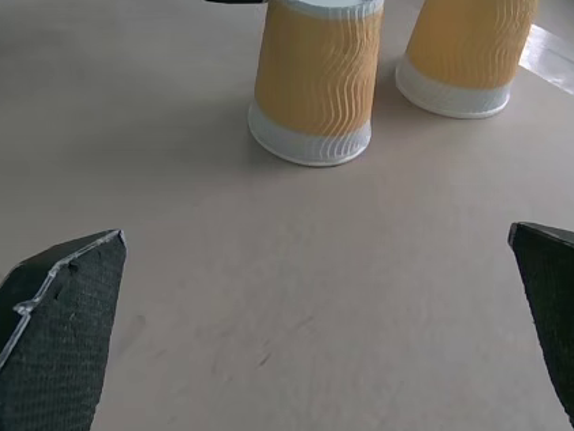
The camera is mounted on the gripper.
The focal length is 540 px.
### Distance of the surface at column 320, row 366 from the lens?
About 0.212 m.

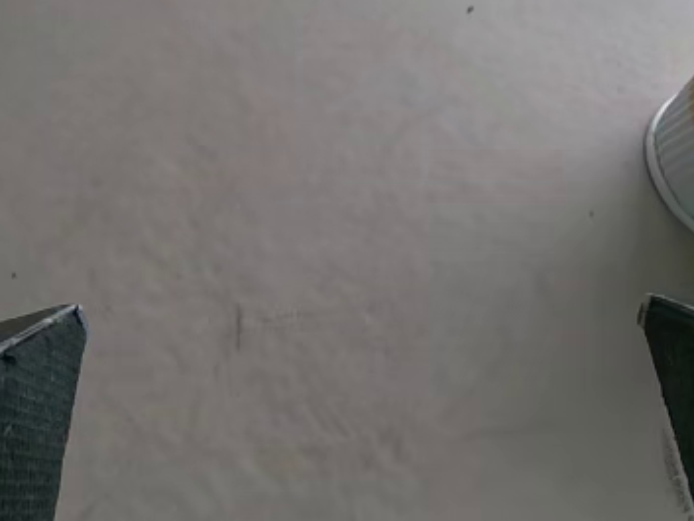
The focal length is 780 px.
### Distance of the surface at column 321, row 291 from the lens?
About 0.180 m.

